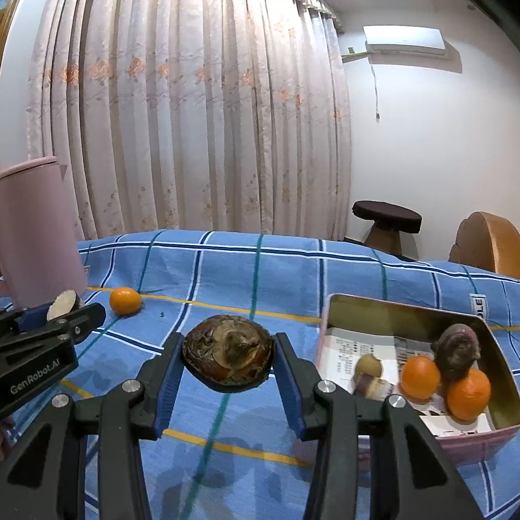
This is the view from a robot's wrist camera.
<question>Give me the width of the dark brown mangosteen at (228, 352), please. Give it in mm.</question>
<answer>41 mm.</answer>
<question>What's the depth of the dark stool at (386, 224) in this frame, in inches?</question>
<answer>61.6 in.</answer>
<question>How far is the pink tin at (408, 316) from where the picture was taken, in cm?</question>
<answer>19.7 cm.</answer>
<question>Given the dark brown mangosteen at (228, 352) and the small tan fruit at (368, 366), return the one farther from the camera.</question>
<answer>The small tan fruit.</answer>
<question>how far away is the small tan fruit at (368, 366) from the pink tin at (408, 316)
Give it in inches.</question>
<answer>3.3 in.</answer>
